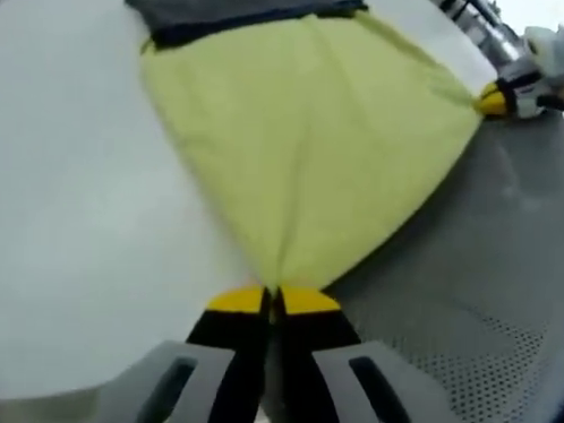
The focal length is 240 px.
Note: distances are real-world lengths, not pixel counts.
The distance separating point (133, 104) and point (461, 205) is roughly 32.8 cm.
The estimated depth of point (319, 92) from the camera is 18.8 cm.
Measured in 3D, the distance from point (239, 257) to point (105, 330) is 10.6 cm.
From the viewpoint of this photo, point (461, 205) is 20.9 cm away.
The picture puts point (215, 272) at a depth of 13.8 cm.
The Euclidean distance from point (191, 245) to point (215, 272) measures 2.1 cm.
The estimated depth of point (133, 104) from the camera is 14.8 cm.
